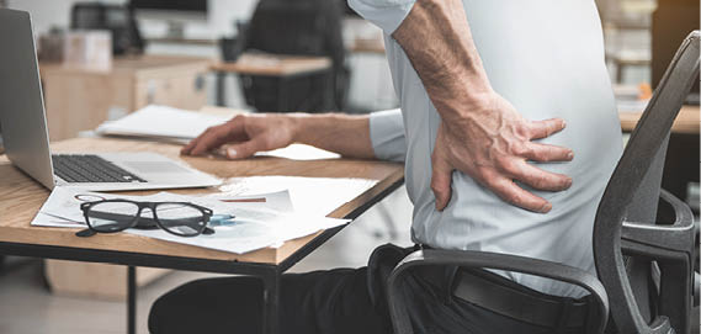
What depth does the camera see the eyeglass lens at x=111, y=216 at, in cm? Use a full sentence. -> Relative to the camera, the eyeglass lens at x=111, y=216 sits at a depth of 135.6 centimeters.
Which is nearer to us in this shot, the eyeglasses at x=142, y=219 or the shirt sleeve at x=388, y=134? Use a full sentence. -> In this photo, of the eyeglasses at x=142, y=219 and the shirt sleeve at x=388, y=134, the one closer to the camera is the eyeglasses.
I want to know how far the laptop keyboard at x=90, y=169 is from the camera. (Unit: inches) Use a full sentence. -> Measured from the camera, the laptop keyboard at x=90, y=169 is 65.9 inches away.
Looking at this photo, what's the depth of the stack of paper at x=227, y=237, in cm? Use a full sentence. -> The distance from the camera to the stack of paper at x=227, y=237 is 133.4 centimeters.
